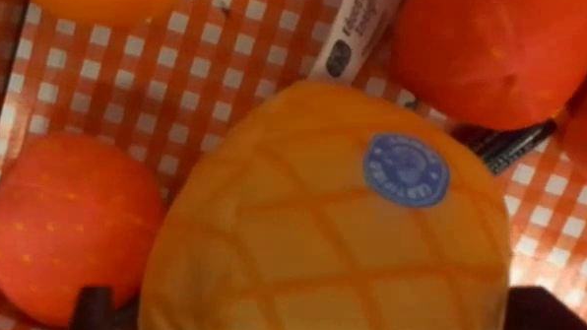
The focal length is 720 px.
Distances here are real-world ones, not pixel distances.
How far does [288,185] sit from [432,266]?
1.38 inches

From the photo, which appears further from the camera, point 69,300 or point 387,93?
point 387,93

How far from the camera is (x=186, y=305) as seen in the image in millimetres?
158

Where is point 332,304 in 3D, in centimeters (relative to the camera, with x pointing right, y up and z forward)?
(0.8, -2.9, 15.0)

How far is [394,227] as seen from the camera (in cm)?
16.1

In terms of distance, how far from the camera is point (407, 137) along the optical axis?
7.05 inches

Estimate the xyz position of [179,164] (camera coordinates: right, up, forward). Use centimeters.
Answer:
(-3.6, 0.0, 22.9)

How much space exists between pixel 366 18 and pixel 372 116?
0.157 feet

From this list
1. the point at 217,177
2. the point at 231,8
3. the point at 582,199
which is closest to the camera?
the point at 217,177

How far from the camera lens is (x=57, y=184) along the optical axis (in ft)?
0.599

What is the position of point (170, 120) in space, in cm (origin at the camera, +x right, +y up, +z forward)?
(-3.9, 1.4, 22.6)

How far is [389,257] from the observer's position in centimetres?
15.7

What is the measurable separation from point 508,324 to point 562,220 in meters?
0.091

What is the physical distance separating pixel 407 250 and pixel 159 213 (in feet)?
0.230

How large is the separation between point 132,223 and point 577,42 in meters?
0.118

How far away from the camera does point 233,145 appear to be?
18.0 centimetres

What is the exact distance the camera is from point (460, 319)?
15.8cm

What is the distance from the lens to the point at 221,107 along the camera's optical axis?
0.227m

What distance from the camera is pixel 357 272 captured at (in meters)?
0.154

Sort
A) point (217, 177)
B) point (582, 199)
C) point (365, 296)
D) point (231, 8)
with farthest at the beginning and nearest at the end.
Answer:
point (582, 199) → point (231, 8) → point (217, 177) → point (365, 296)

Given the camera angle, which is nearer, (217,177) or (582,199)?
(217,177)

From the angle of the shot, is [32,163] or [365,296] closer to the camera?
[365,296]

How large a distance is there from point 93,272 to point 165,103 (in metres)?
0.064
